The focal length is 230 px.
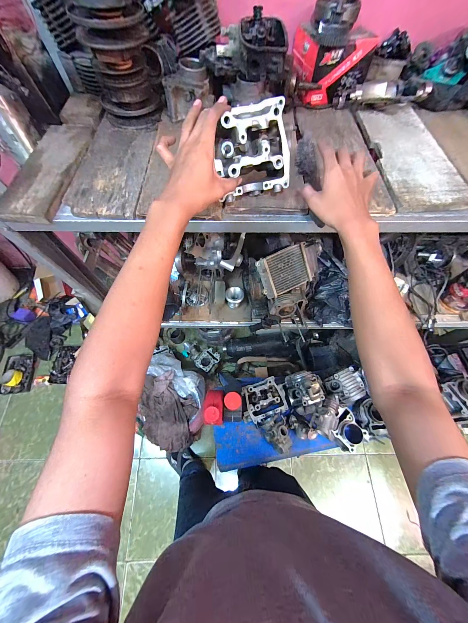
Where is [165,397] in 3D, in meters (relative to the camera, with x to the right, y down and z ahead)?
(-0.337, 0.418, 1.126)

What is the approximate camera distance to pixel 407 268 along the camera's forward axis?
990 millimetres

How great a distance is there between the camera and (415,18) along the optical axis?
1.994 feet

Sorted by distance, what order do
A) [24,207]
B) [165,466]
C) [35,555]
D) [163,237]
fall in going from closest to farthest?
[35,555]
[163,237]
[24,207]
[165,466]

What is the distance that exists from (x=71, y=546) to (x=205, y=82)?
0.796 meters

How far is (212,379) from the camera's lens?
4.394 ft

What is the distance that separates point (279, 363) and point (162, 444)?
27.82 inches

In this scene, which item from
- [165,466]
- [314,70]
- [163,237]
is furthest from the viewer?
[165,466]

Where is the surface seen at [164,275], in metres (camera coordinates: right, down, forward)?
(-0.092, -0.047, 0.302)

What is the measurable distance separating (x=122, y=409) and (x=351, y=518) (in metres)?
1.384

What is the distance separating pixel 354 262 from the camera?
34.5 centimetres

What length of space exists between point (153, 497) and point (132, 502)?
99mm

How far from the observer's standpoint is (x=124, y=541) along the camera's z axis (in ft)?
3.445

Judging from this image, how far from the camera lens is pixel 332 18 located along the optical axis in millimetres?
518

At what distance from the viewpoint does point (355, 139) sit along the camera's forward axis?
0.574m

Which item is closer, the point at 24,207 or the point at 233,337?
the point at 24,207

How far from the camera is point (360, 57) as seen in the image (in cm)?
57.9

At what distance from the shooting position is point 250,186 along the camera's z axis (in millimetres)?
414

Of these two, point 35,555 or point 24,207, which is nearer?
point 35,555

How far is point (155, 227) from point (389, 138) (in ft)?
2.092

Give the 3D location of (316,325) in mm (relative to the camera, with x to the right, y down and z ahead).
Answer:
(337, 56, 940)

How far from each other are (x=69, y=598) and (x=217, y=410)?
0.533 metres

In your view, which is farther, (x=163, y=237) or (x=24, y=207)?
(x=24, y=207)
